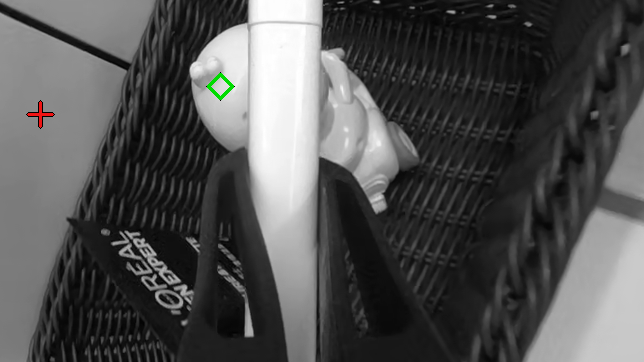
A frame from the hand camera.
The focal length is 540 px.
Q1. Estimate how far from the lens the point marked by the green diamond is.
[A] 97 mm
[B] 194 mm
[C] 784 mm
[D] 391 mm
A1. B

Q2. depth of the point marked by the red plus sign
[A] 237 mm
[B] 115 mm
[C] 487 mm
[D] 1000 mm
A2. A

